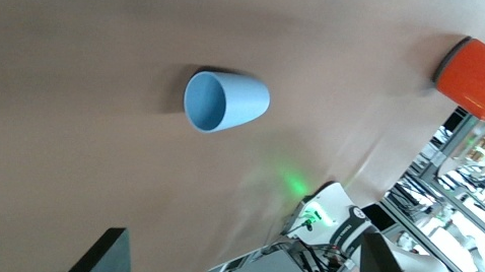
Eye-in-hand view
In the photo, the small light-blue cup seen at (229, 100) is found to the left of the gripper.
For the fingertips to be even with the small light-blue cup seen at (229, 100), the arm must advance 34.6 centimetres.
